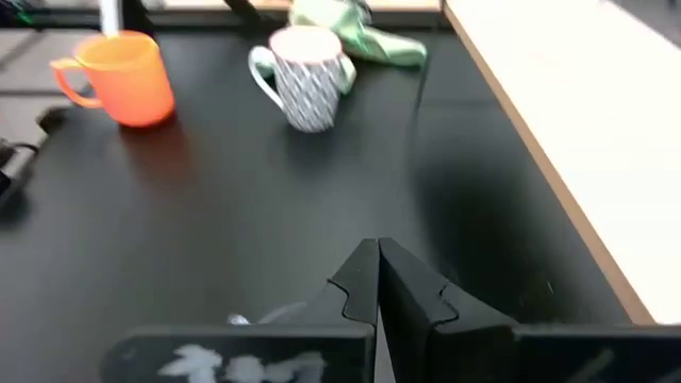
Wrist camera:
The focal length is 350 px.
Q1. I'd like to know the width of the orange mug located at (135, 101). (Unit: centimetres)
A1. 12.7 cm

